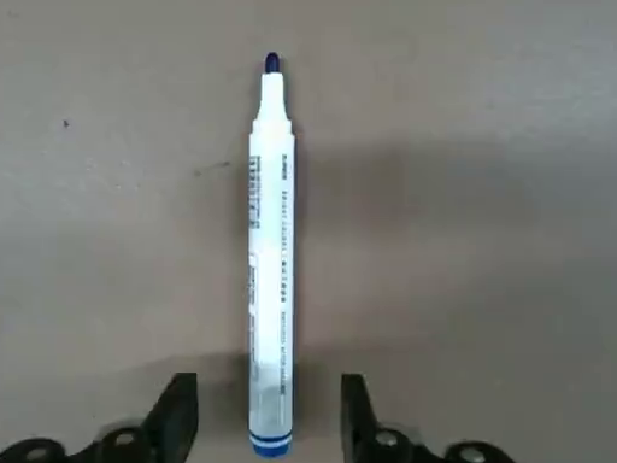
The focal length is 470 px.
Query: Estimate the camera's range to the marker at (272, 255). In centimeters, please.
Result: I'd say 15.4 cm.
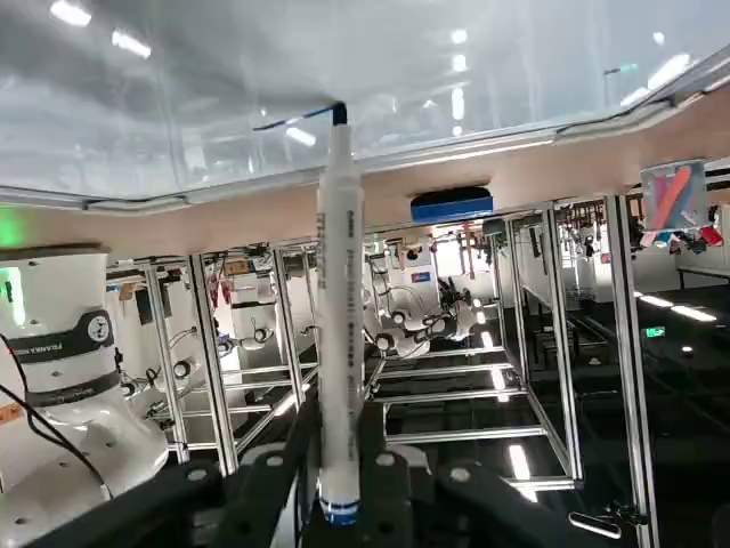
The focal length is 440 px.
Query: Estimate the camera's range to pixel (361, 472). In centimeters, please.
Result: I'd say 11.5 cm.
